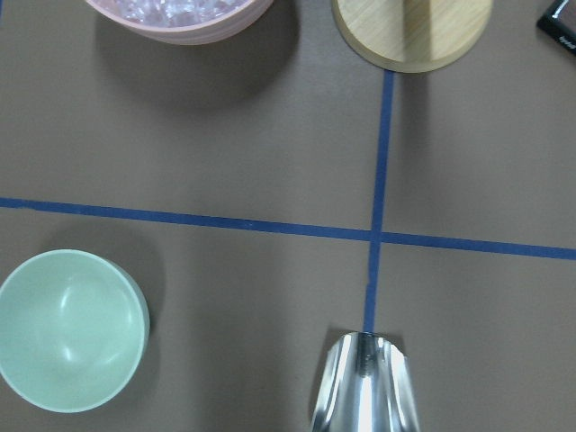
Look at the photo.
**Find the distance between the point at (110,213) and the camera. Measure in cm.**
40.8 centimeters

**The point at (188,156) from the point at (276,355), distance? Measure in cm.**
20.9 centimeters

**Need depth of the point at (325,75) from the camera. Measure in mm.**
399 millimeters

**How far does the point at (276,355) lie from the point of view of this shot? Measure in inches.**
15.5 inches

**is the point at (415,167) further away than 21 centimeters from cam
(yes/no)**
yes

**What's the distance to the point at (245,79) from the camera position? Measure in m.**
0.404 meters

